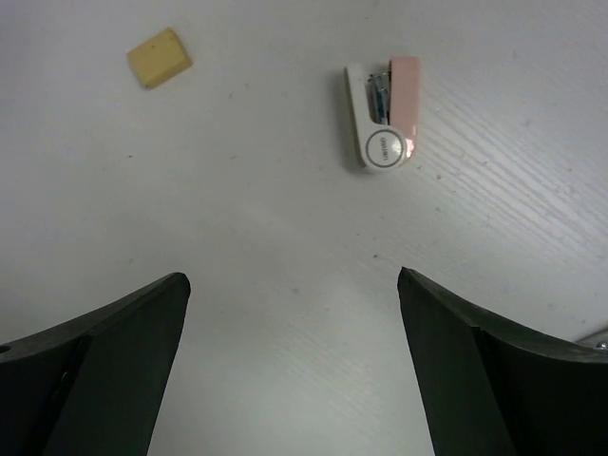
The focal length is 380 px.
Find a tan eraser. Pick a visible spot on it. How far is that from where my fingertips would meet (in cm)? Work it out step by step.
Where the fingertips would meet: pixel (292, 279), depth ≈ 14.9 cm
Tan eraser: pixel (161, 57), depth ≈ 22.7 cm
Ahead = object depth − fingertip depth = 22.7 − 14.9 = 7.8 cm
Right of the fingertips ≈ -8.2 cm
Down from the fingertips ≈ -12.5 cm
Distance = √(ahead² + right² + down²) = √(7.8² + (-8.2)² + (-12.5)²) = 16.9 cm
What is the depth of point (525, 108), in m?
0.226
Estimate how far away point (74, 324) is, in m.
0.093
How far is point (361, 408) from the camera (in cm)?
25.2
